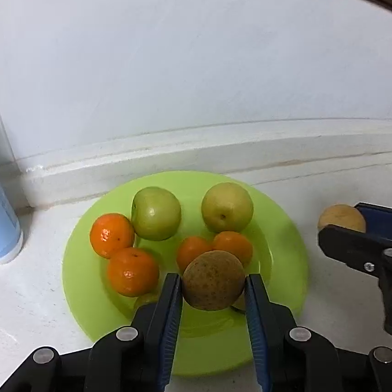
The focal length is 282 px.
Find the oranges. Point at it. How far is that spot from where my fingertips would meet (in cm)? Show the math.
Where the fingertips would meet: at (212, 283), depth ≈ 13.1 cm
Oranges: at (131, 270), depth ≈ 20.6 cm
Ahead = object depth - fingertip depth = 20.6 - 13.1 = 7.5 cm
Right of the fingertips ≈ -6.1 cm
Down from the fingertips ≈ 1.2 cm
Straight-line distance = √(ahead² + right² + down²) = √(7.5² + (-6.1)² + 1.2²) = 9.7 cm
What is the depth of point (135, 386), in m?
0.065
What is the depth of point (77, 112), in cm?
25.2
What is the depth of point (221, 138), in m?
0.330
